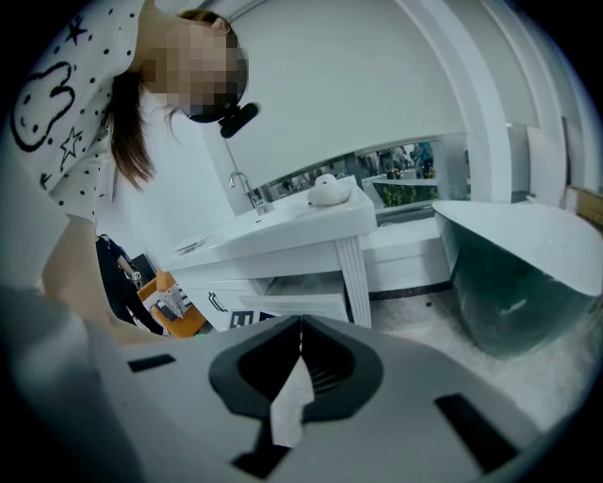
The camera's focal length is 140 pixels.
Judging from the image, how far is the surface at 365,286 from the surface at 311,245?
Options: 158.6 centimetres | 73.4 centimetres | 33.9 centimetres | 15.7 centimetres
15.7 centimetres
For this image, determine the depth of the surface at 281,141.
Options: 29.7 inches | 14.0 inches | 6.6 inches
29.7 inches
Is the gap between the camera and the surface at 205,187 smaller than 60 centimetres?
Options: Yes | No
No
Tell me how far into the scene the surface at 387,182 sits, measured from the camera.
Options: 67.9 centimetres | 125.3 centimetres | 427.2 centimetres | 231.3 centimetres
125.3 centimetres
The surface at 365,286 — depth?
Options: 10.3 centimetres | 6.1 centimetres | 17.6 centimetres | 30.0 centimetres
30.0 centimetres
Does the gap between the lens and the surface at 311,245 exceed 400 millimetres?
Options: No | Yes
No
